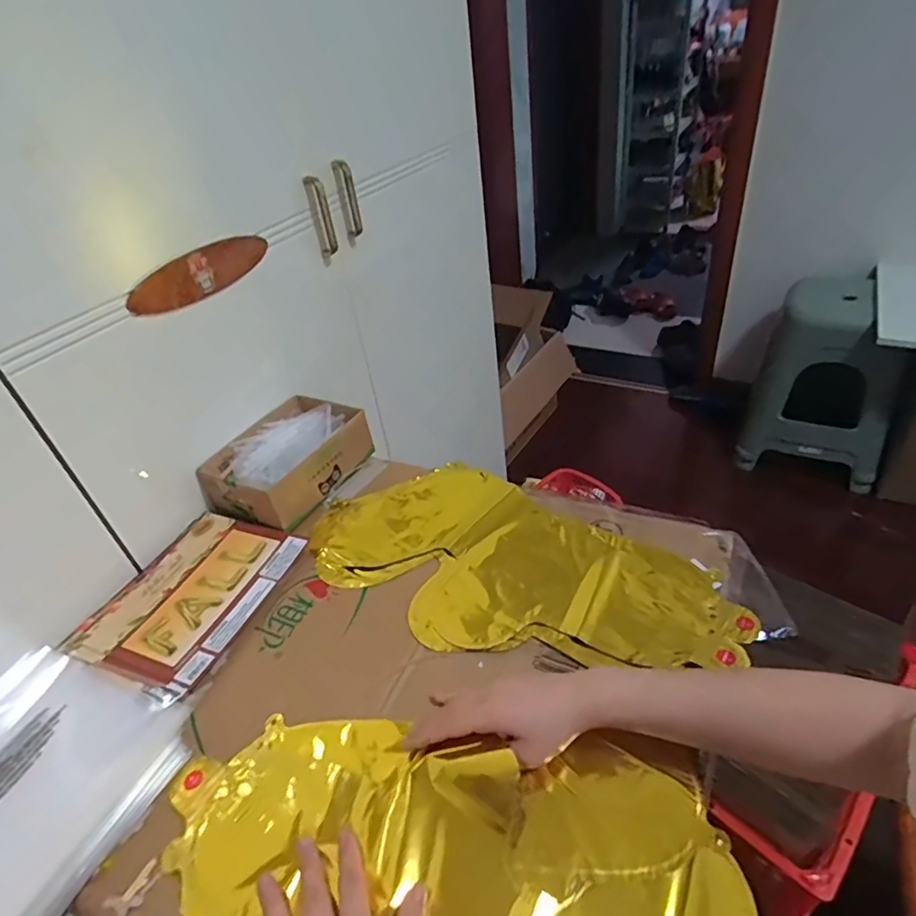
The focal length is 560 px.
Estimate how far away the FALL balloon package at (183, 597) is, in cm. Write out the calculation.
Endpoints: (61, 649), (305, 543)
Actual size ≈ 28.4 cm
Apparent size = √((305 − 61)² + (649 − 543)²) = 266 px
Distance = focal length × actual size / apparent size = 560 × 28.4 / 266 = 59.8 cm
